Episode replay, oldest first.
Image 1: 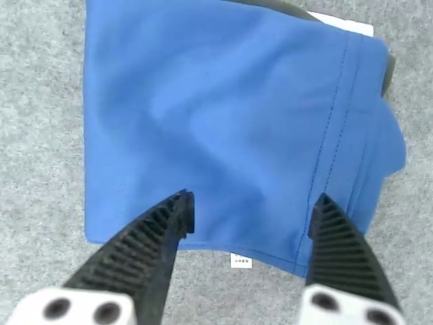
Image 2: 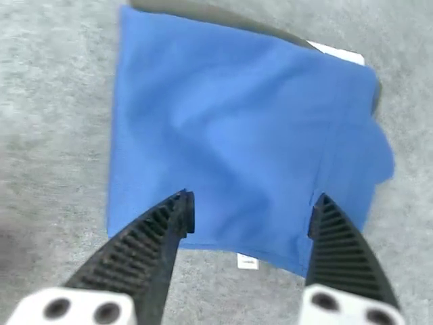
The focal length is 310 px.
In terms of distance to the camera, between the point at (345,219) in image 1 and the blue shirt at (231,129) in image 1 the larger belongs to the blue shirt at (231,129) in image 1.
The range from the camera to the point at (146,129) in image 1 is 168 millimetres.
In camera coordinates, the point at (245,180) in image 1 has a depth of 170 millimetres.
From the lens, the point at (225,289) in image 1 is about 263 millimetres away.
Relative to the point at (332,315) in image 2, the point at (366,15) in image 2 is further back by 173 millimetres.
